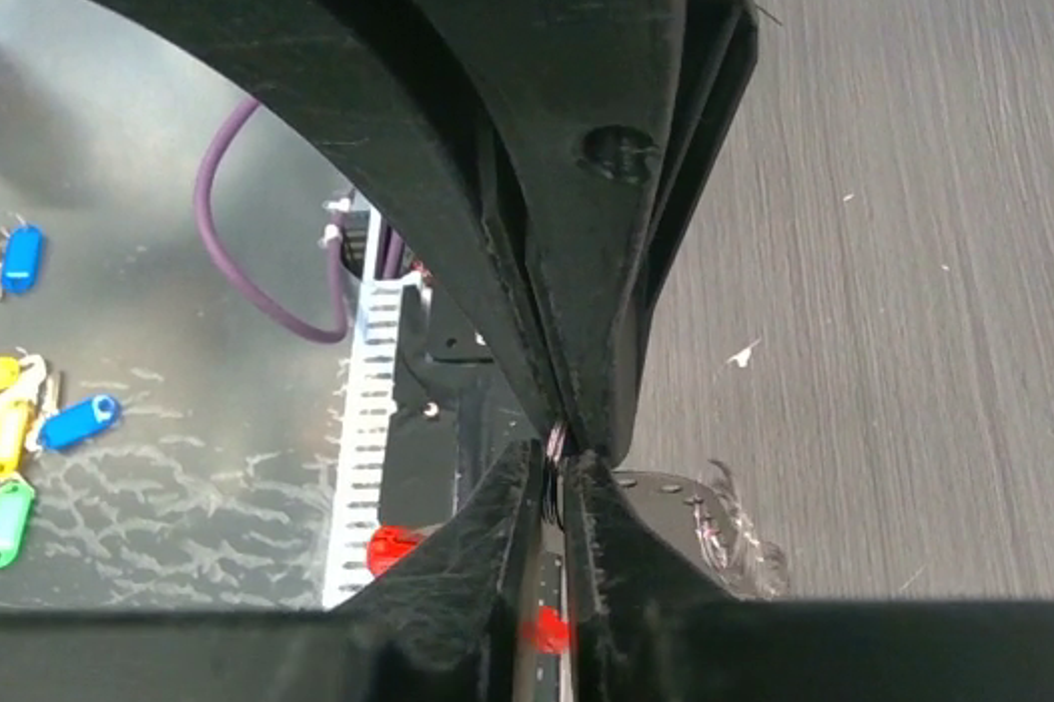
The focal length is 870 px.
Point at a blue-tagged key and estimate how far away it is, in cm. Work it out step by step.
Position in the image: (87, 418)
Opposite edges: (40, 442), (117, 403)
Apparent size = sqrt((117 - 40)^2 + (442 - 403)^2) = 86 px
Real size: about 4.9 cm
Distance = focal length * real size / apparent size = 870 * 4.9 / 86 = 49.6 cm
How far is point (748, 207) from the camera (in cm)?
52.4
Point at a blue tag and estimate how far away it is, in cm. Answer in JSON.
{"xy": [21, 259], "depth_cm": 56.9}
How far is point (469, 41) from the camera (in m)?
0.08
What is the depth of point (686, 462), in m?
0.47
